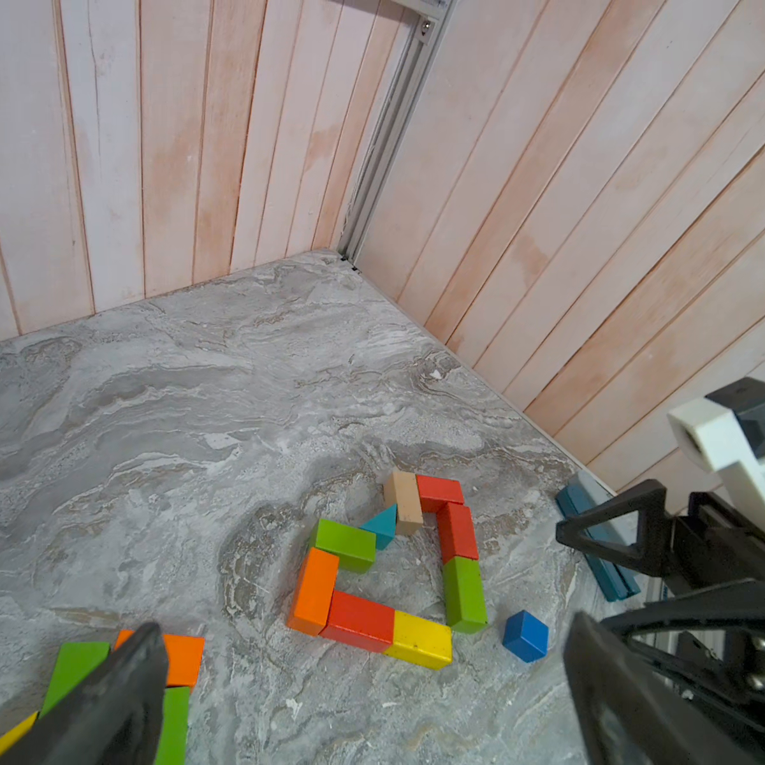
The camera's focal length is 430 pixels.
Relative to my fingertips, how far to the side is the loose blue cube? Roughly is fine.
16 cm to the right
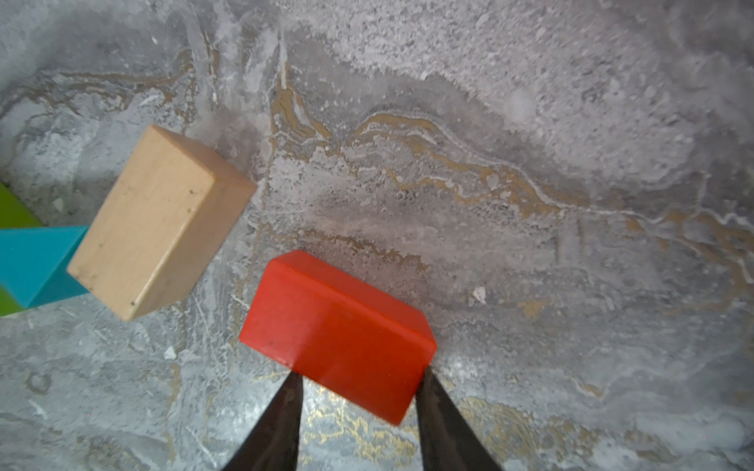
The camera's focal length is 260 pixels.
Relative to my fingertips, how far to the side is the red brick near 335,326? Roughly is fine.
1 cm to the left
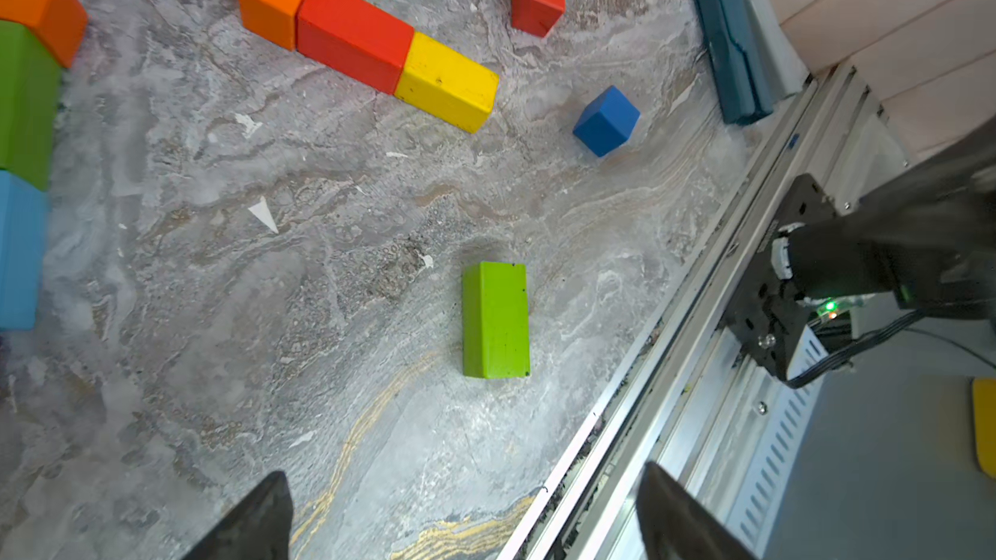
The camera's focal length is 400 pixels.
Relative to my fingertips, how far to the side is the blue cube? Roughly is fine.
10 cm to the right
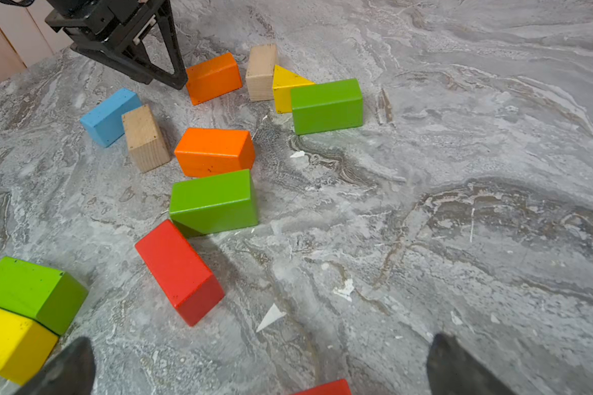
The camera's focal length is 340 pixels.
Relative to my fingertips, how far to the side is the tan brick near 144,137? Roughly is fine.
11 cm to the left
